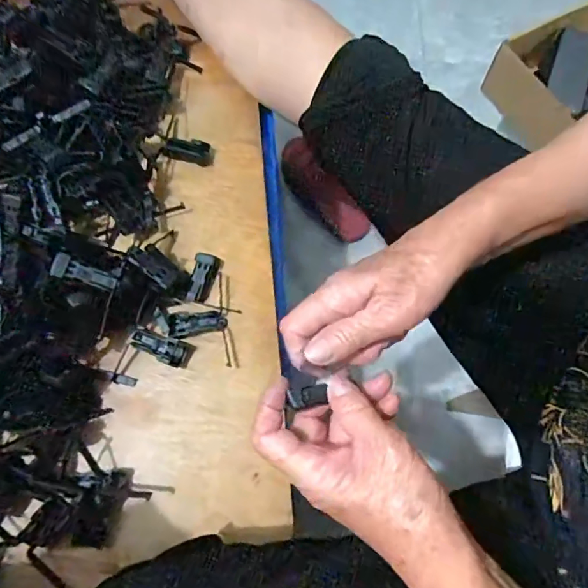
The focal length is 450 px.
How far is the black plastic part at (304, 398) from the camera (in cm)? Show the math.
Edge pixels: (286, 401), (327, 393)
Physical span: about 2.6 cm
Apparent span = sqrt((327 - 286)^2 + (401 - 393)^2) = 42 px
Distance = focal length * physical span / apparent span = 450 * 2.6 / 42 = 27.9 cm
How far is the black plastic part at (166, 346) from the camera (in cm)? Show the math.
Edge pixels: (131, 335), (190, 358)
Physical span: about 5.4 cm
Apparent span = sqrt((190 - 131)^2 + (358 - 335)^2) = 63 px
Distance = focal length * physical span / apparent span = 450 * 5.4 / 63 = 38.6 cm
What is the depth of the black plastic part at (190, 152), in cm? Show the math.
Edge pixels: (160, 148), (213, 161)
Physical span: about 5.5 cm
Apparent span = sqrt((213 - 160)^2 + (161 - 148)^2) = 55 px
Distance = focal length * physical span / apparent span = 450 * 5.5 / 55 = 45.0 cm
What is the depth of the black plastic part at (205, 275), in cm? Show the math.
Edge pixels: (210, 254), (198, 303)
Physical span: about 4.6 cm
Apparent span = sqrt((210 - 198)^2 + (303 - 254)^2) = 50 px
Distance = focal length * physical span / apparent span = 450 * 4.6 / 50 = 41.4 cm
